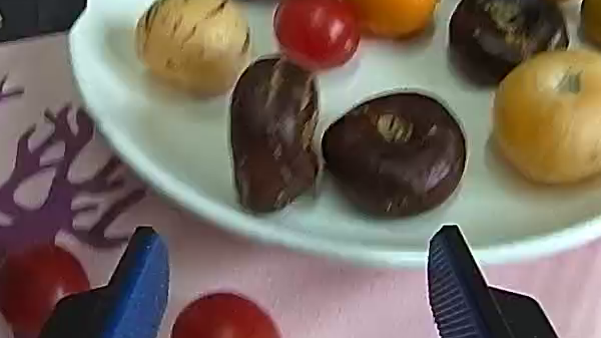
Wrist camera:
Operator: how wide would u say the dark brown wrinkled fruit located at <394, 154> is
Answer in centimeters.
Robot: That'd be about 3.8 centimeters.
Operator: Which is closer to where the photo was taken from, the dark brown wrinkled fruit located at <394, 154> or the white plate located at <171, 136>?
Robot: The dark brown wrinkled fruit is the nearer one.
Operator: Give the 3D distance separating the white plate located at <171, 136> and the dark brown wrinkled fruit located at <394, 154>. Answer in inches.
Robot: 3.0 inches or so.
